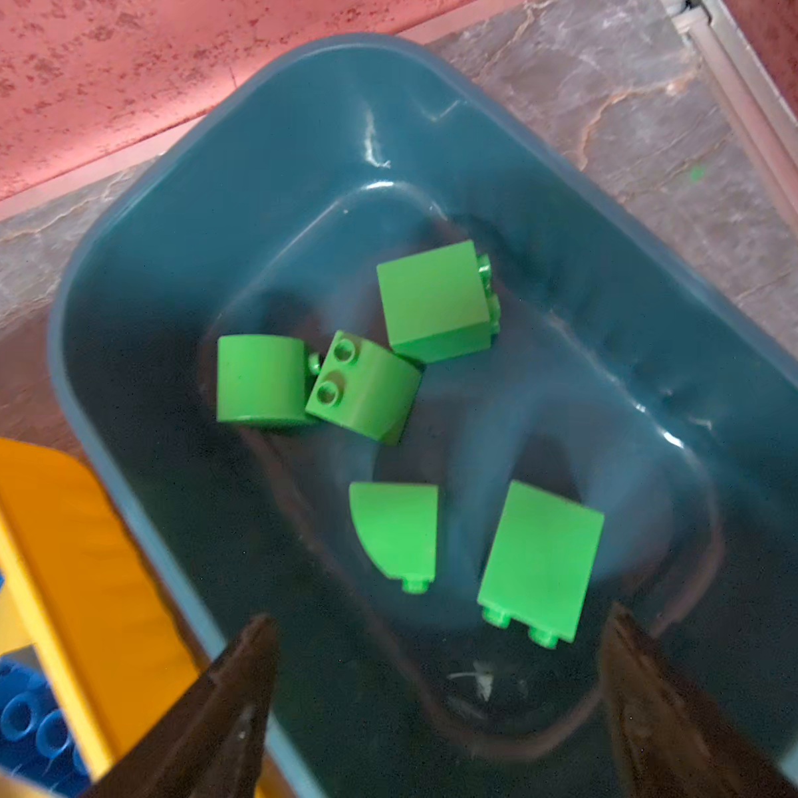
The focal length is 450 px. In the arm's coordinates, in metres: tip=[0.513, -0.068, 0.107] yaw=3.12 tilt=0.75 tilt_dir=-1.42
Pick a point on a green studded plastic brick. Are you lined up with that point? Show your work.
Green studded plastic brick: pixel (536, 577)
Spot straight below the gripper: (462, 585)
Offset right in the picture ≈ 0.027 m
Offset up in the picture ≈ 0.007 m
Picture right, in the arm's axes = (cos(yaw), sin(yaw)) = (cos(3.12), sin(3.12)) = (-1.000, 0.022)
Picture up, in the arm's axes = (-sin(yaw), cos(yaw)) = (-0.022, -1.000)
Move = offset right × picture right + offset up × picture up = 0.027 × (-1.000, 0.022) + 0.007 × (-0.022, -1.000) = (-0.027, -0.006) m
Target = tip + move = (0.513, -0.068) + (-0.027, -0.006) = (0.486, -0.074) m
Length of the move = √((-0.027)² + (-0.006)²) = 0.028 m
Lined up (within 0.02 m)? 0.028 ≥ 0.02, so no
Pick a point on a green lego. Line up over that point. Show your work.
Green lego: pixel (368, 380)
Spot straight below the gripper: (462, 585)
Offset right in the picture ≈ -0.032 m
Offset up in the picture ≈ 0.071 m
Picture right, in the arm's axes = (cos(yaw), sin(yaw)) = (cos(3.12), sin(3.12)) = (-1.000, 0.022)
Picture up, in the arm's axes = (-sin(yaw), cos(yaw)) = (-0.022, -1.000)
Move = offset right × picture right + offset up × picture up = -0.032 × (-1.000, 0.022) + 0.071 × (-0.022, -1.000) = (0.030, -0.072) m
Target = tip + move = (0.513, -0.068) + (0.030, -0.072) = (0.543, -0.140) m
Length of the move = √(0.030² + (-0.072)²) = 0.078 m
Lined up already (within 0.02 m)? 0.078 ≥ 0.02, so no
